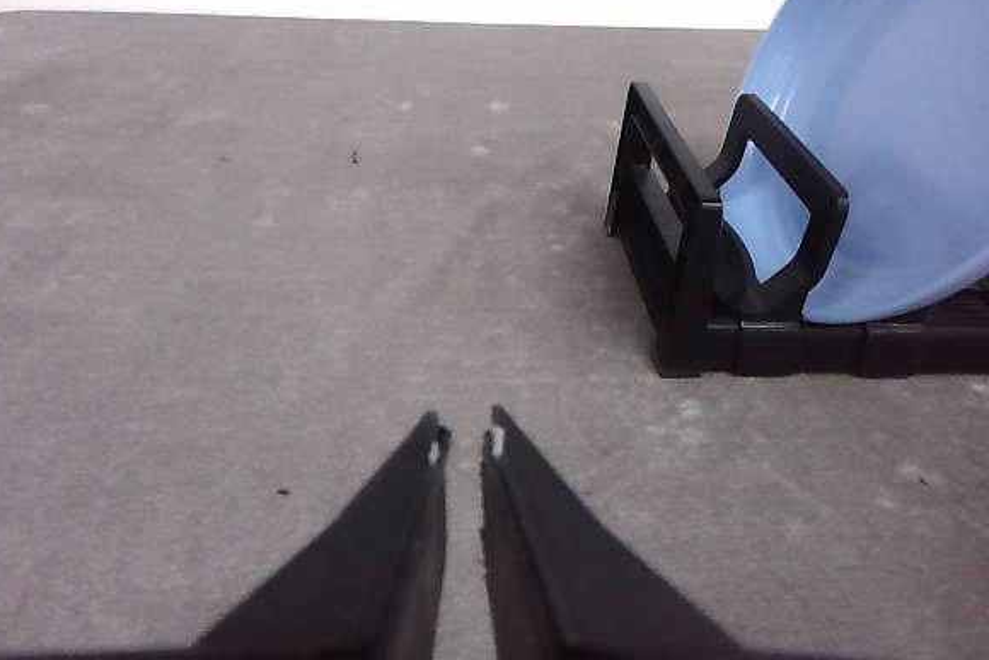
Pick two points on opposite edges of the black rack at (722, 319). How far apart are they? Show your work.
Physical size ≈ 9.4 cm
Edges: (797, 138), (797, 370)
Size in the image = 370 - 138 = 232 px
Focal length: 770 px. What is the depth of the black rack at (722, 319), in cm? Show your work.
Distance = focal length * physical size / size in the image = 770 * 9.4 / 232 = 31.2 cm
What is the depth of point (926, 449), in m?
0.283
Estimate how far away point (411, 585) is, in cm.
8.2
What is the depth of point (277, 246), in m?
0.379
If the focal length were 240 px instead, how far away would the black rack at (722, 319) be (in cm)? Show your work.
Distance = focal length * physical size / size in the image = 240 * 9.4 / 232 = 9.7 cm
